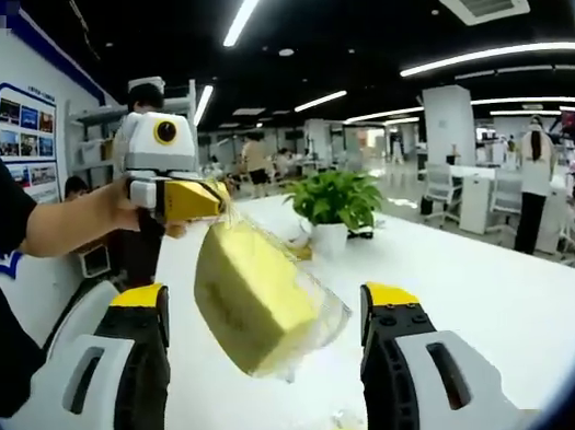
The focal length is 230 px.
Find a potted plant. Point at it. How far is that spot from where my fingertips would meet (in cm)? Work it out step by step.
Where the fingertips would meet: at (283, 281), depth ≈ 12.8 cm
Potted plant: at (338, 201), depth ≈ 75.6 cm
Ahead = object depth - fingertip depth = 75.6 - 12.8 = 62.8 cm
Right of the fingertips ≈ 24.3 cm
Down from the fingertips ≈ -0.4 cm
Distance = √(ahead² + right² + down²) = √(62.8² + 24.3² + (-0.4)²) = 67.3 cm
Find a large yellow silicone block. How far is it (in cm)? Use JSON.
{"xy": [260, 315], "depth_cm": 9.6}
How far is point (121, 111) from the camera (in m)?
2.031
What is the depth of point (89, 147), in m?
1.914
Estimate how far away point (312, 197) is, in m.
0.793
